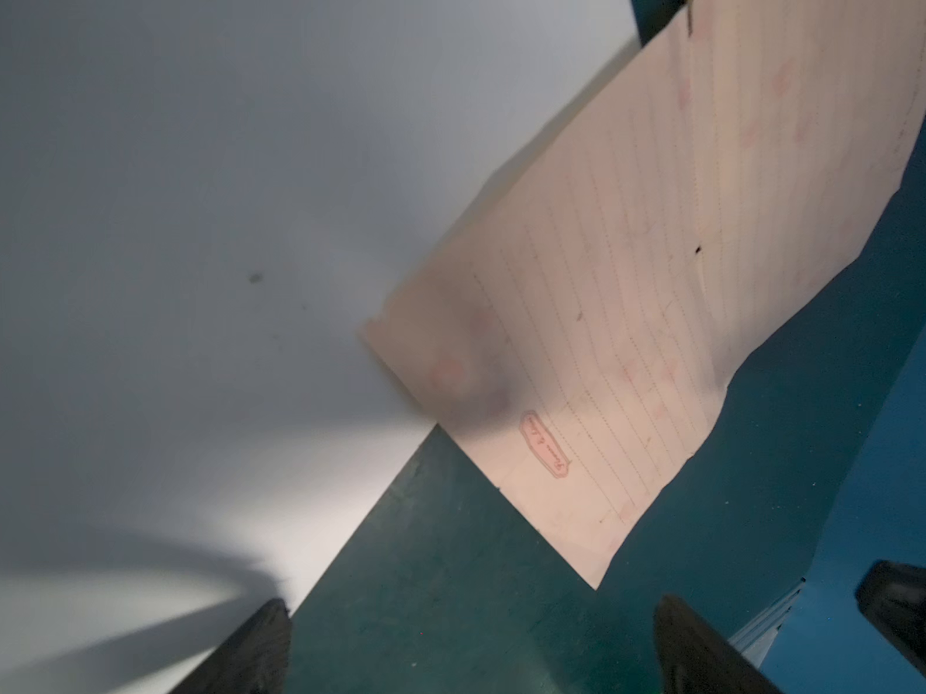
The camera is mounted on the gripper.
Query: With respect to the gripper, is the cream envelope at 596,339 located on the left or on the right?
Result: right
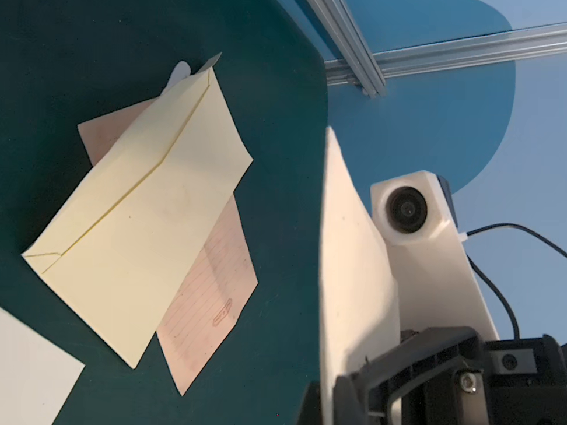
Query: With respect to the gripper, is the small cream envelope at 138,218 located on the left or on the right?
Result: left
